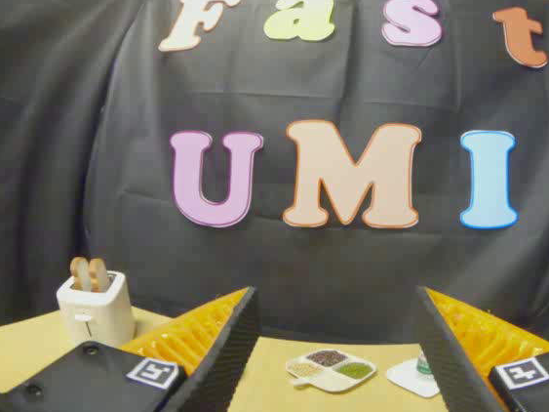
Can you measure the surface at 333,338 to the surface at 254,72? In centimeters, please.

90.7 cm

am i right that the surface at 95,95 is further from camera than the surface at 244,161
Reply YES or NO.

YES

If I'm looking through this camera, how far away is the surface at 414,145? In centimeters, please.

75.7 cm

